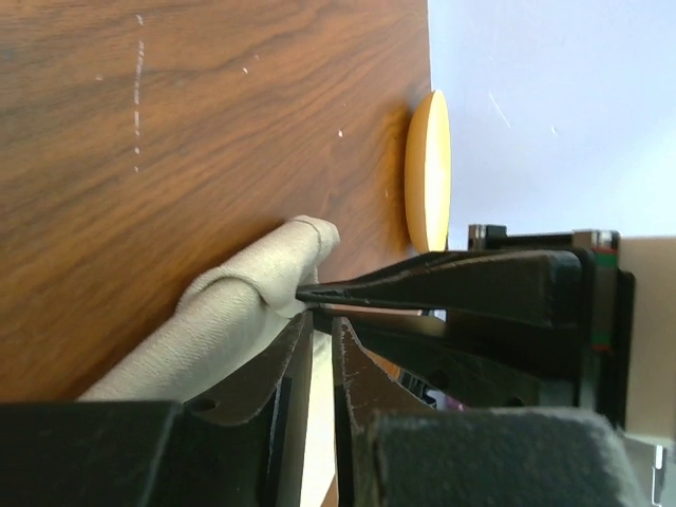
| estimated depth of the point at column 370, row 406 | 7.2 cm |
| sensor-to-point at column 580, row 77 distance | 55.7 cm |
| farther of the point at column 493, row 172 and the point at column 501, row 274 | the point at column 493, row 172 |
| the point at column 508, row 391 z distance from camera | 12.8 cm |
| excess range of the point at column 634, row 206 relative to the point at column 321, row 244 | 43.5 cm |
| straight-line distance the point at column 501, row 274 to the point at column 580, row 77 | 56.4 cm |
